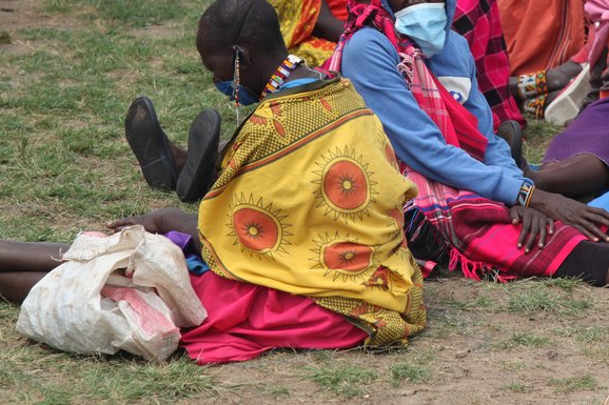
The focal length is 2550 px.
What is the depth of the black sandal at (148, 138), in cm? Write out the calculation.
Edges: (132, 102), (173, 190)
Physical size: about 34.3 cm
Size in the image = sqrt((173 - 132)^2 + (190 - 102)^2) = 97 px
Distance from the camera = focal length * physical size / size in the image = 2550 * 34.3 / 97 = 901.7 cm
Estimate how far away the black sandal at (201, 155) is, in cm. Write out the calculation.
Edges: (212, 108), (189, 203)
Physical size: about 29.6 cm
Size in the image = sqrt((212 - 189)^2 + (203 - 108)^2) = 98 px
Distance from the camera = focal length * physical size / size in the image = 2550 * 29.6 / 98 = 770.2 cm
